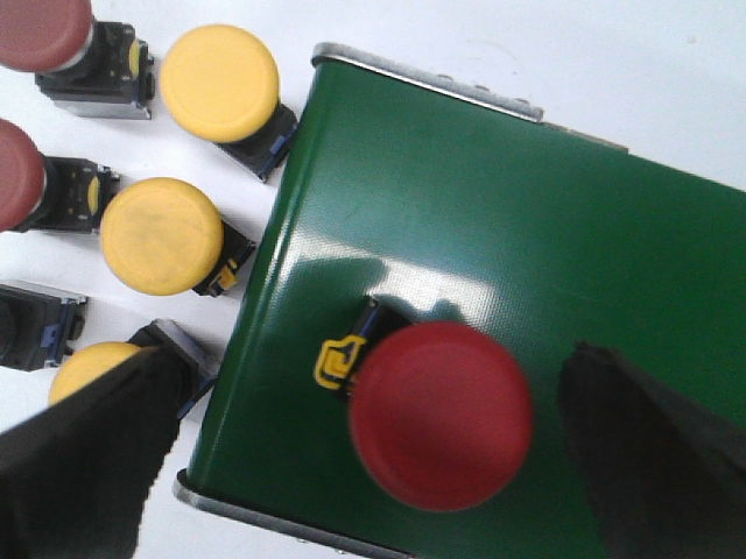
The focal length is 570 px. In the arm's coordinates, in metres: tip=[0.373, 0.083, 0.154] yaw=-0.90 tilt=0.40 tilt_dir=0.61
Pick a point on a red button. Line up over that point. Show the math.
Red button: pixel (438, 414)
Going straight down, the gripper lands at: (366, 394)
Offset right in the picture ≈ 0.018 m
Offset up in the picture ≈ -0.004 m
Picture right, in the arm's axes = (cos(yaw), sin(yaw)) = (cos(-0.90), sin(-0.90)) = (0.622, -0.783)
Picture up, in the arm's axes = (-sin(yaw), cos(yaw)) = (0.783, 0.622)
Move = offset right · picture right + offset up · picture up = 0.018 · (0.622, -0.783) + (-0.004) · (0.783, 0.622) = (0.008, -0.017) m
Target = tip + move = (0.373, 0.083) + (0.008, -0.017) = (0.381, 0.066) m
Distance to move = √(0.008² + (-0.017)²) = 0.019 m
Lined up before the move (within 0.02 m)? 0.019 < 0.02, so yes
